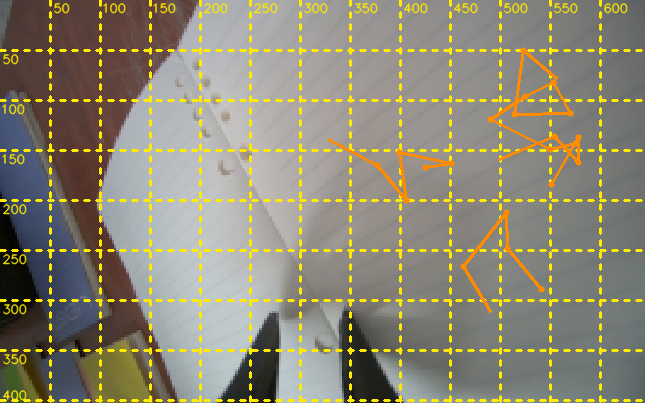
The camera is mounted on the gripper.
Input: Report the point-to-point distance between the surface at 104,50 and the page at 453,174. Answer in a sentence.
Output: The direct distance between the surface at 104,50 and the page at 453,174 works out to 0.214 m.
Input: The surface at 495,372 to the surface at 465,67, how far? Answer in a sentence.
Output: The real-world distance between the surface at 495,372 and the surface at 465,67 is approximately 0.092 m.
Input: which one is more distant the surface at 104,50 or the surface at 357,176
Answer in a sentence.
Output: Comparing how far the surface at 104,50 and the surface at 357,176 are from the camera, the farther is the surface at 104,50.
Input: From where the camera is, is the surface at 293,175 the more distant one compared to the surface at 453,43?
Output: Yes
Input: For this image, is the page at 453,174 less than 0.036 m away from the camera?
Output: No
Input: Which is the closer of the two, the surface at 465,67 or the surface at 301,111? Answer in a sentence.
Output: From the camera's viewpoint, the closer of the surface at 465,67 and the surface at 301,111 is the surface at 465,67.
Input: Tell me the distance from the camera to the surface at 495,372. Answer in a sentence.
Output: The camera is separated from the surface at 495,372 by 0.075 m.
